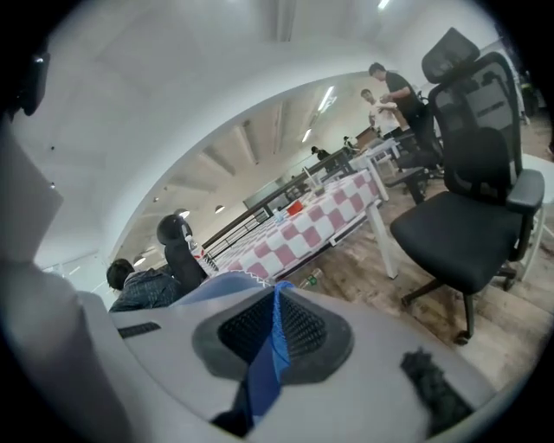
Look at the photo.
Operator: Any idea how far the surface at 286,276 is from the surface at 265,263?
Robot: Just about 1.20 metres.
Operator: How far away does the surface at 327,196 sit from the point where this was shot?
Robot: Looks like 0.57 metres.
Operator: the depth at the surface at 208,115?
Robot: Around 1.37 metres.
Operator: nearer the camera? the surface at 306,289 or the surface at 381,148
Robot: The surface at 306,289.
Operator: What's the camera depth reading for the surface at 265,263?
Robot: 0.53 metres or so.
Operator: Work out how far the surface at 286,276 is from the camera's viewpoint.
Robot: Somewhere near 1.60 metres.
Operator: How far does the camera sit from the surface at 393,202?
Robot: Approximately 1.45 metres.
Operator: Can you measure the surface at 381,148 to the surface at 327,196?
Robot: 1.93 metres or so.
